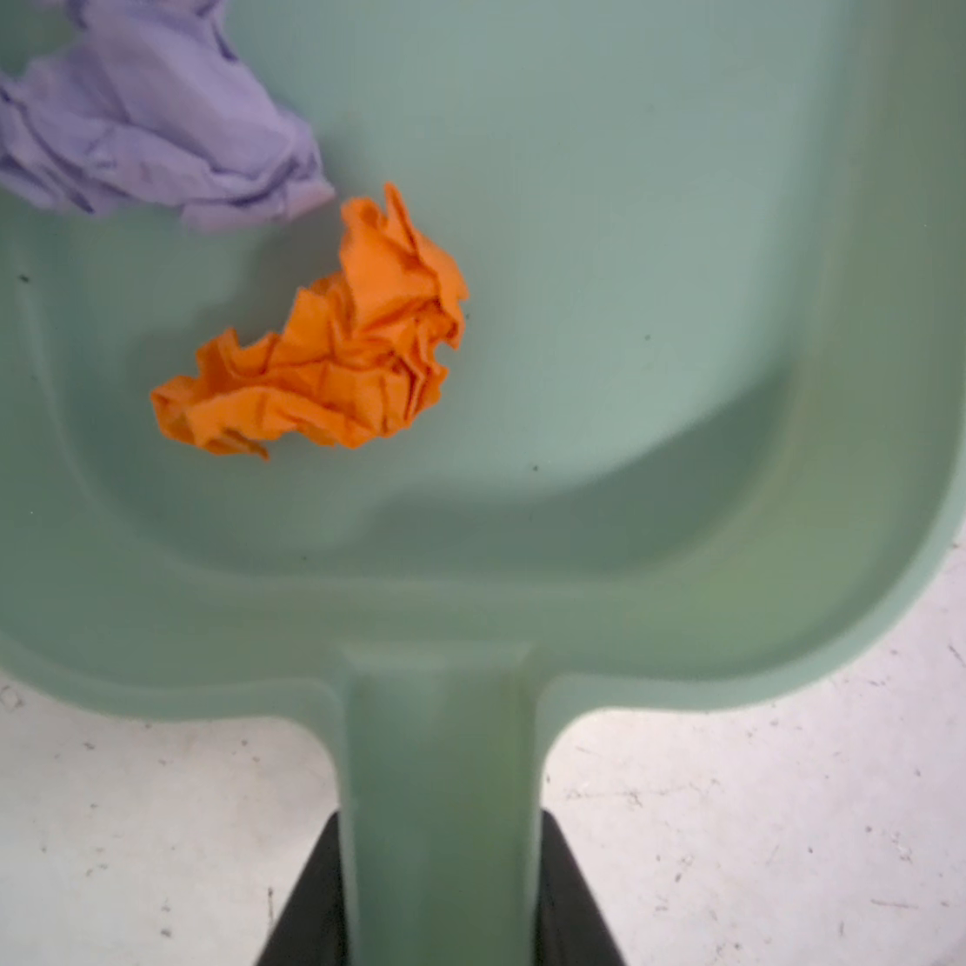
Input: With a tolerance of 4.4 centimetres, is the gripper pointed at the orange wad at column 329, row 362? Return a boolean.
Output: false
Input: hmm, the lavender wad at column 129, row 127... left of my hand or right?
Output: left
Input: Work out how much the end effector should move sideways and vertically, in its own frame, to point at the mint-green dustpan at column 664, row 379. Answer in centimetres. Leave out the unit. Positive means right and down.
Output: (3.8, -6.3)
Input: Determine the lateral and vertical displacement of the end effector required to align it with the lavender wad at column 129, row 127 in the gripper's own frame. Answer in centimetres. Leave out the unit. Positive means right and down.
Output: (-4.1, -9.6)
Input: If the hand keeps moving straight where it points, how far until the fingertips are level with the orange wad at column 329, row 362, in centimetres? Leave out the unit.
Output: 2.2
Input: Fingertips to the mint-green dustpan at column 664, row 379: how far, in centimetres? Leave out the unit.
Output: 8.1
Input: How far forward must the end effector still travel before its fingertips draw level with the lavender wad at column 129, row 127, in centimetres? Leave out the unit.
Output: 3.2
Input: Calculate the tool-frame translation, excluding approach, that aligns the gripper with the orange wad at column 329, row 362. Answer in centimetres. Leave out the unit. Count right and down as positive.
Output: (-1.5, -6.8)
